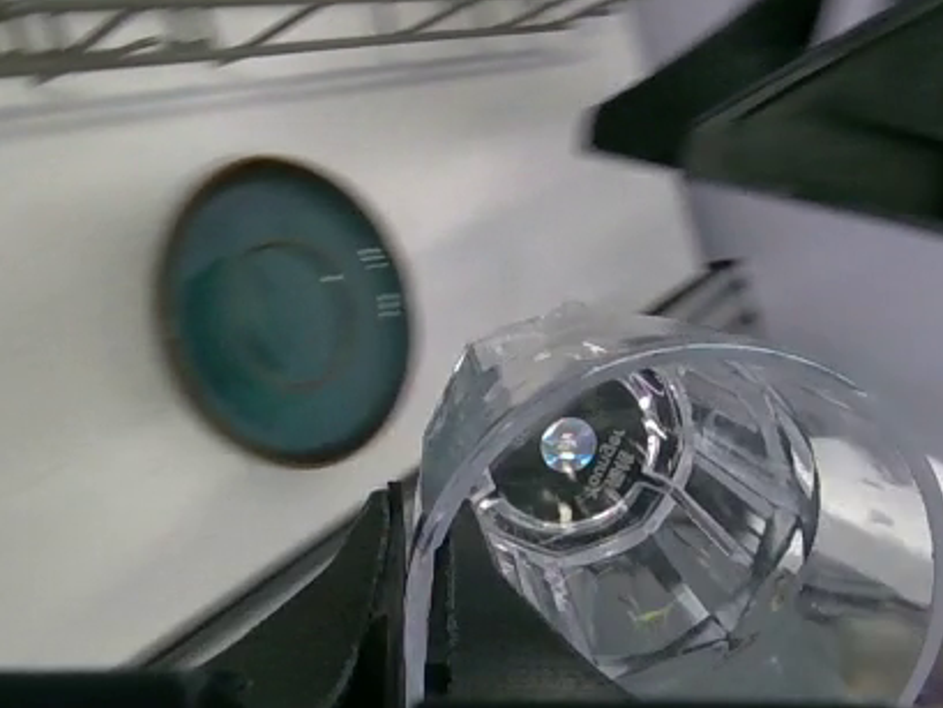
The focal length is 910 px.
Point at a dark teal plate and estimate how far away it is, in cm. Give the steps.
Pixel: (282, 305)
Endpoints: (284, 162), (284, 462)
Apparent size = 462 - 162 = 300 px
Physical size ≈ 13.8 cm
Distance = focal length · physical size / apparent size = 910 · 13.8 / 300 = 41.9 cm
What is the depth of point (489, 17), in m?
0.548
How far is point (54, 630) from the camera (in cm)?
32.9
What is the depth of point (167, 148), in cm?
38.1
